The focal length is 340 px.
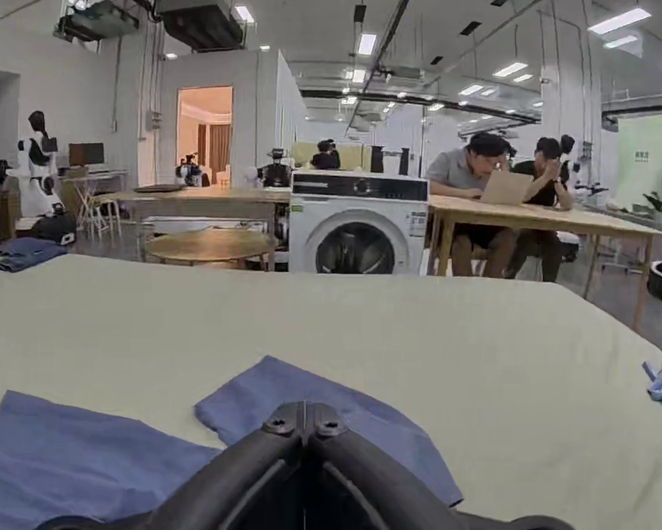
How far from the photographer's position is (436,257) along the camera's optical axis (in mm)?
1578

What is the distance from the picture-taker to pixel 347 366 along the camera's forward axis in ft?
1.71

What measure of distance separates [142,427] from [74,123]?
19.693ft

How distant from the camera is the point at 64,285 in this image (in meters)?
0.70

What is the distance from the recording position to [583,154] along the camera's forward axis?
5.02 meters

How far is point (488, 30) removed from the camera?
696.7 cm

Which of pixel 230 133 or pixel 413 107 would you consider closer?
pixel 230 133

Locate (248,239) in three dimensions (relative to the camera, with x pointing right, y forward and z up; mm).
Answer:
(-481, 1949, 147)

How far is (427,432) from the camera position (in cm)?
38.1

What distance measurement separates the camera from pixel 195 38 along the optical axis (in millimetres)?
4610

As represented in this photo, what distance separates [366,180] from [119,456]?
1.27m

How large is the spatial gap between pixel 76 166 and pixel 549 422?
5.80 m

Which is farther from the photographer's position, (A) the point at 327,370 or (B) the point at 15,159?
(B) the point at 15,159

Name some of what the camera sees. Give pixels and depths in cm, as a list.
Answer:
- shirt (51, 469): 23.2 cm

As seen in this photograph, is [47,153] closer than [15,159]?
Yes

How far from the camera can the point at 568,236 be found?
11.718 ft

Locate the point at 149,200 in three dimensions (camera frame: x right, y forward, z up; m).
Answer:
(-0.848, 1.430, 0.303)

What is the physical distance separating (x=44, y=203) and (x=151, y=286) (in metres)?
3.34
